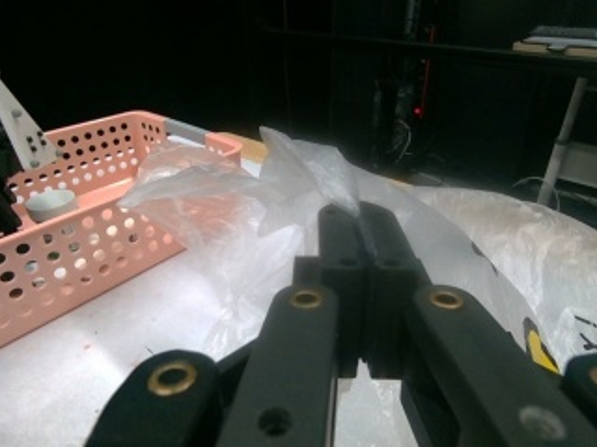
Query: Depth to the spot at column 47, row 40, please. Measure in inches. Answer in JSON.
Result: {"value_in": 36.3}
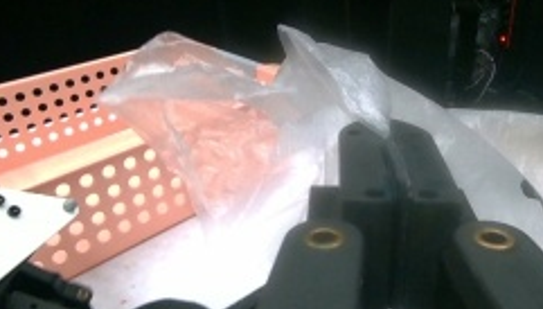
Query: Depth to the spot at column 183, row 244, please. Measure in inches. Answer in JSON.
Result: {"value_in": 14.8}
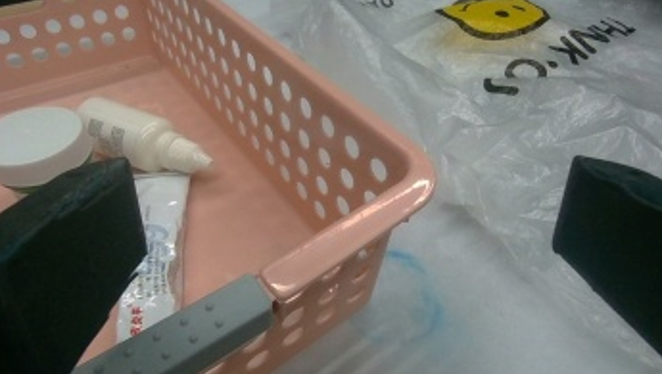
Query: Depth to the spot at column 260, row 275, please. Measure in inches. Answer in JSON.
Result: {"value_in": 4.0}
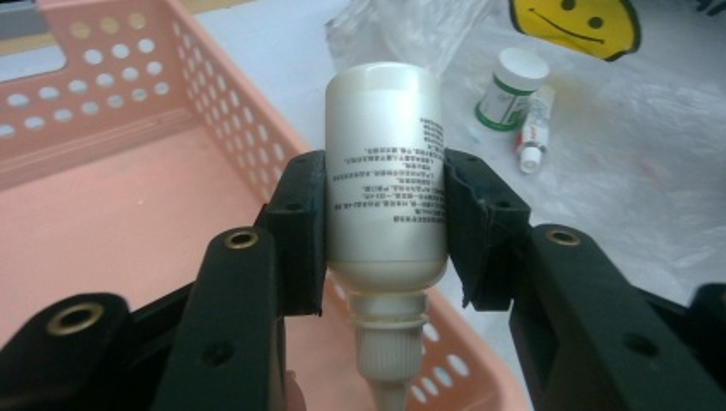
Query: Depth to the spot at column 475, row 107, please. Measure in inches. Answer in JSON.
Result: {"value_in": 13.0}
